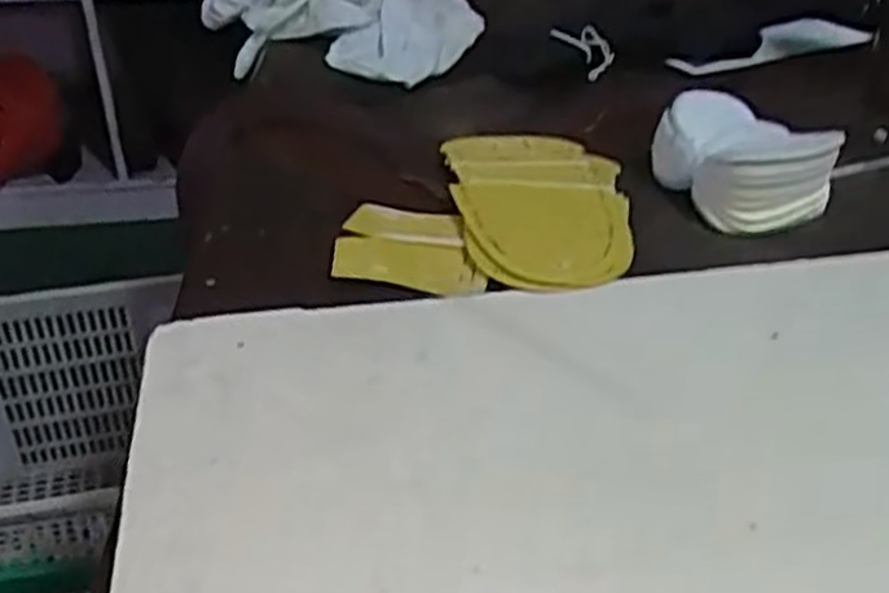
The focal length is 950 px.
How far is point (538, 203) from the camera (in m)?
0.553
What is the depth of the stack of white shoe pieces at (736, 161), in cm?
59.0
